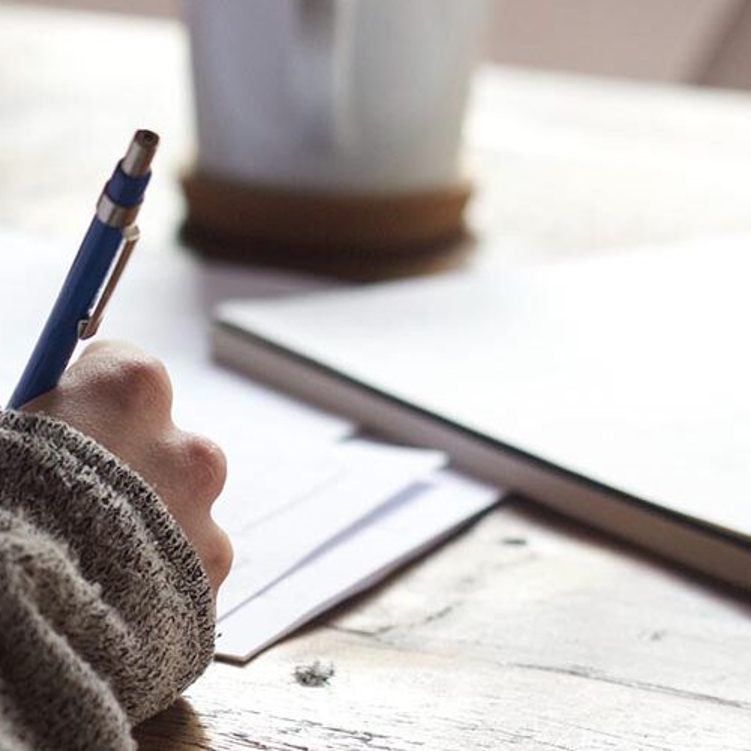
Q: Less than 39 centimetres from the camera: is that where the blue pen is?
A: No.
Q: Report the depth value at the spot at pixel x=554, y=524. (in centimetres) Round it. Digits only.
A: 74
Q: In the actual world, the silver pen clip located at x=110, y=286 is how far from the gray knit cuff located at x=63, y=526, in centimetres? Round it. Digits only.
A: 9
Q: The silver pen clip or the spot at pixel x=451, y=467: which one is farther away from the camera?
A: spot at pixel x=451, y=467
